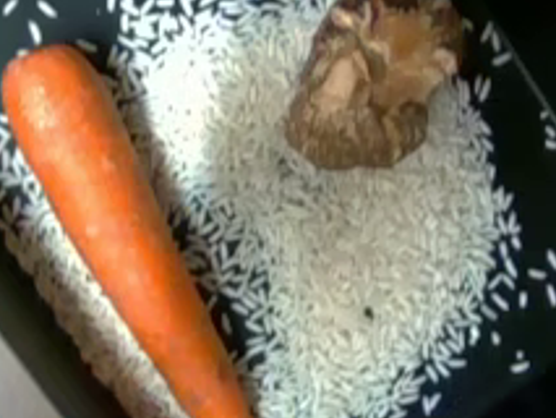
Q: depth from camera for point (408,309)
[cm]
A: 27.3 cm.
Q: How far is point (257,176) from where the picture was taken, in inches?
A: It's roughly 10.3 in from the lens.
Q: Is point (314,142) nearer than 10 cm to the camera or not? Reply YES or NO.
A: NO
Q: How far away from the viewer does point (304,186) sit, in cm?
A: I'd estimate 26.3 cm.
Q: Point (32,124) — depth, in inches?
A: Around 8.8 in.
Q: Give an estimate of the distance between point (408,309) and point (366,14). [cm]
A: Estimated: 9.3 cm.
